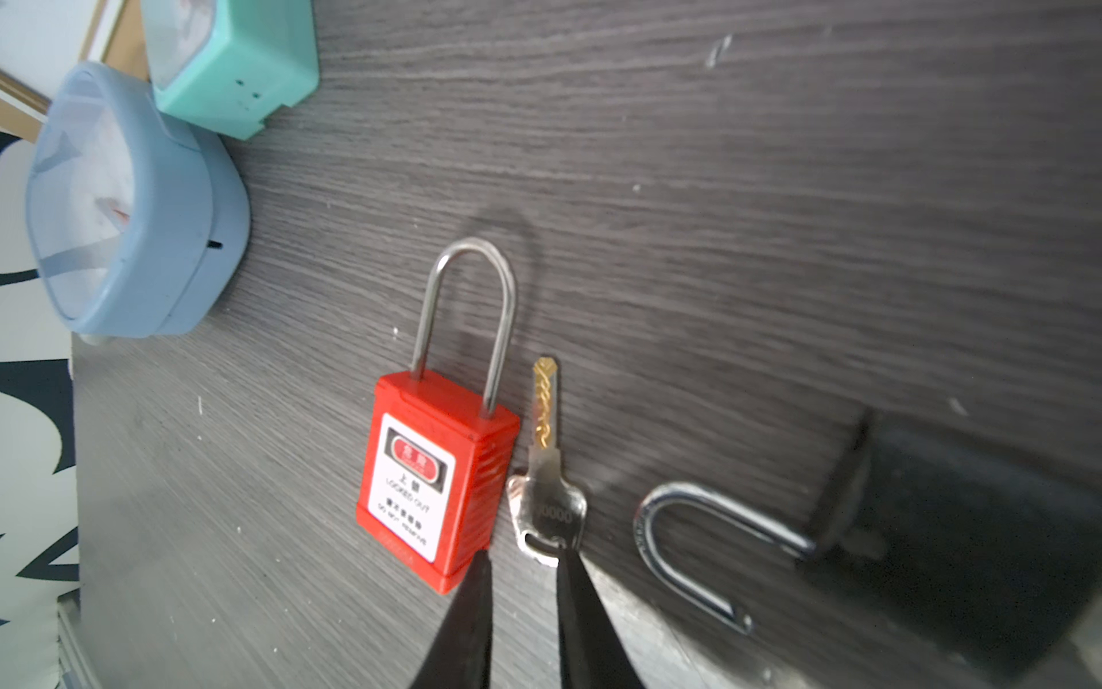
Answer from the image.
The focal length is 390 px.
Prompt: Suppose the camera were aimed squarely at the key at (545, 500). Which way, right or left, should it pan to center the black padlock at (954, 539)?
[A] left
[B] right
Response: B

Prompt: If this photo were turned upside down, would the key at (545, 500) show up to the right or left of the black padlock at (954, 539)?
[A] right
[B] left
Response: A

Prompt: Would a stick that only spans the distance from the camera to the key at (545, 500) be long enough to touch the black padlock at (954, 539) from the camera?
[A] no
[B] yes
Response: B

